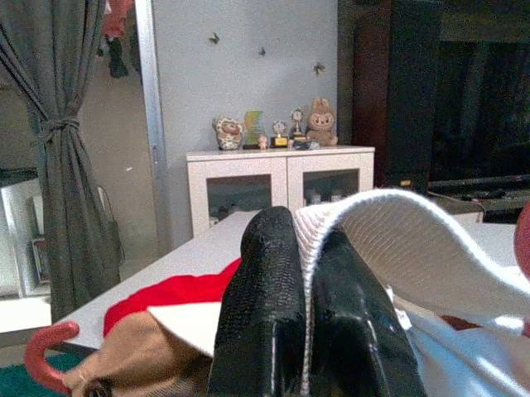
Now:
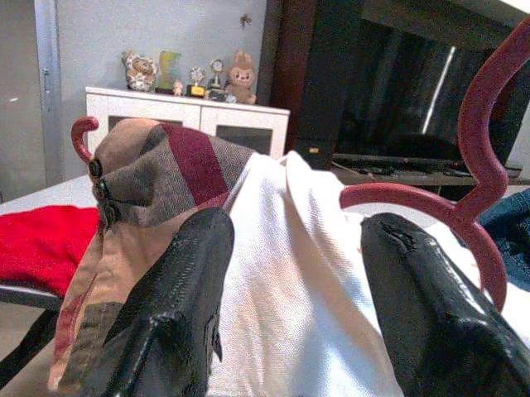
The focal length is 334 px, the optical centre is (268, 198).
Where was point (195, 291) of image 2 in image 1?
on the gripper
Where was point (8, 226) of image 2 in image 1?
[143, 298]
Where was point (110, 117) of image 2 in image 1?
[208, 179]
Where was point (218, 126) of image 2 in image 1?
[304, 174]
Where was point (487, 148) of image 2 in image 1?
out of view
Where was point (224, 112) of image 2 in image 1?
[309, 159]
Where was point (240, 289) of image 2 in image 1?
out of view
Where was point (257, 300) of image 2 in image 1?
out of view
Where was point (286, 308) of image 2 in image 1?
out of view
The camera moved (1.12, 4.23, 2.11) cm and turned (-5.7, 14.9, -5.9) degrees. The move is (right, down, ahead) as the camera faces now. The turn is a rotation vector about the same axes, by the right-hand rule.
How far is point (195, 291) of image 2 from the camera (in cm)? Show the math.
Match in image 1: it moves with the camera, so can't triangulate
Depth ≈ 6.5 cm
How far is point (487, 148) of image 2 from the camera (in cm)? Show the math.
Match in image 1: out of view, so can't triangulate
Depth ≈ 10.9 cm
